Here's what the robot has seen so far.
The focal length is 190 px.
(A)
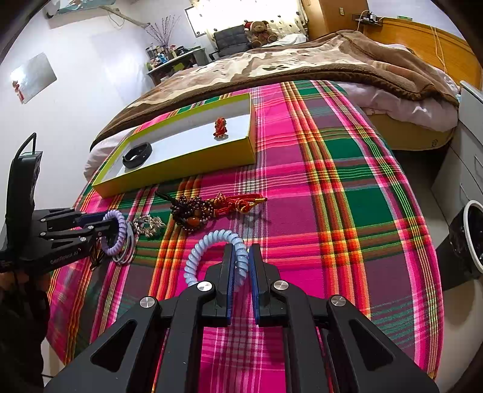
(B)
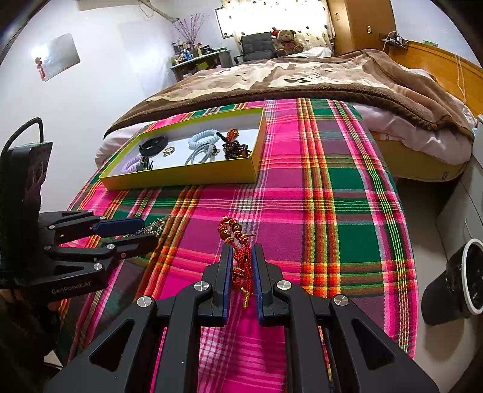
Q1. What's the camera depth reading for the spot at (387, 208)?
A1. approximately 137 millimetres

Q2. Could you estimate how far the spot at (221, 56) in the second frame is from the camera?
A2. approximately 1796 millimetres

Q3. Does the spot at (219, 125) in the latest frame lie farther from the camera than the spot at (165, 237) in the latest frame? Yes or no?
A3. yes

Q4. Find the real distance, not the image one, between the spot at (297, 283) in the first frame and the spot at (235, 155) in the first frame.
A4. approximately 135 millimetres

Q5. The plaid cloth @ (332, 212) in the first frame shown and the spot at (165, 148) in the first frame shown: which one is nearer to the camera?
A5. the plaid cloth @ (332, 212) in the first frame shown

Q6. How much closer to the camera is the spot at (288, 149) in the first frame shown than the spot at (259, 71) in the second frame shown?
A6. 786 millimetres

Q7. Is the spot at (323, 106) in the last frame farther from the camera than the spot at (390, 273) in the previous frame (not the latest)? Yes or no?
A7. yes

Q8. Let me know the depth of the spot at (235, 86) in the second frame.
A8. approximately 759 millimetres

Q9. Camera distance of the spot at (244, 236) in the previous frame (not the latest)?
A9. approximately 148 millimetres

